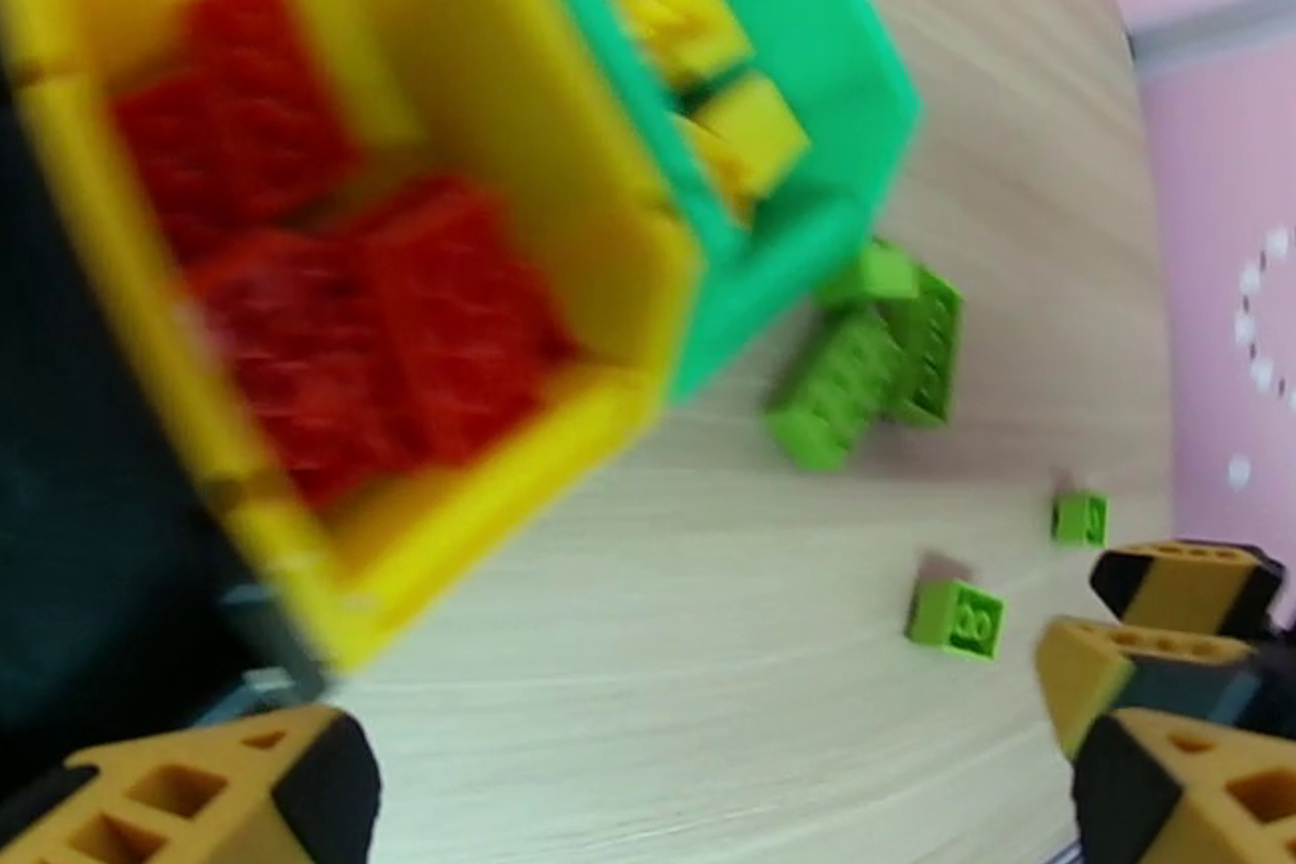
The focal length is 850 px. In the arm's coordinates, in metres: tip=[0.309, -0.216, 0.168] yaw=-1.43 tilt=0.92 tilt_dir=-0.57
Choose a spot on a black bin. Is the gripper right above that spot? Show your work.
Black bin: at (36, 536)
Going straight down, the gripper lands at: (392, 626)
Offset right in the picture ~ -0.093 m
Offset up in the picture ~ 0.013 m
Picture right, in the arm's axes = (cos(yaw), sin(yaw)) = (cos(-1.43), sin(-1.43)) = (0.140, -0.990)
Picture up, in the arm's axes = (-sin(yaw), cos(yaw)) = (0.990, 0.140)
Move = offset right * picture right + offset up * picture up = -0.093 * (0.140, -0.990) + 0.013 * (0.990, 0.140) = (0.000, 0.094) m
Target = tip + move = (0.309, -0.216) + (0.000, 0.094) = (0.309, -0.122) m
Length of the move = sqrt(0.000**2 + 0.094**2) = 0.094 m
Lined up (within 0.02 m)? 0.094 >= 0.02, so no
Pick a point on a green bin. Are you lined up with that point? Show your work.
Green bin: at (795, 257)
Going straight down, the gripper lands at: (392, 626)
Offset right in the picture ~ 0.129 m
Offset up in the picture ~ 0.111 m
Picture right, in the arm's axes = (cos(yaw), sin(yaw)) = (cos(-1.43), sin(-1.43)) = (0.140, -0.990)
Picture up, in the arm's axes = (-sin(yaw), cos(yaw)) = (0.990, 0.140)
Move = offset right * picture right + offset up * picture up = 0.129 * (0.140, -0.990) + 0.111 * (0.990, 0.140) = (0.128, -0.112) m
Target = tip + move = (0.309, -0.216) + (0.128, -0.112) = (0.437, -0.328) m
Length of the move = sqrt(0.128**2 + (-0.112)**2) = 0.170 m
Lined up (within 0.02 m)? 0.170 >= 0.02, so no
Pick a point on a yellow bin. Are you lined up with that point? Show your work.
Yellow bin: at (486, 526)
Going straight down, the gripper lands at: (392, 626)
Offset right in the picture ~ 0.026 m
Offset up in the picture ~ 0.025 m
Picture right, in the arm's axes = (cos(yaw), sin(yaw)) = (cos(-1.43), sin(-1.43)) = (0.140, -0.990)
Picture up, in the arm's axes = (-sin(yaw), cos(yaw)) = (0.990, 0.140)
Move = offset right * picture right + offset up * picture up = 0.026 * (0.140, -0.990) + 0.025 * (0.990, 0.140) = (0.028, -0.022) m
Target = tip + move = (0.309, -0.216) + (0.028, -0.022) = (0.337, -0.238) m
Length of the move = sqrt(0.028**2 + (-0.022)**2) = 0.036 m
Lined up (within 0.02 m)? 0.036 >= 0.02, so no
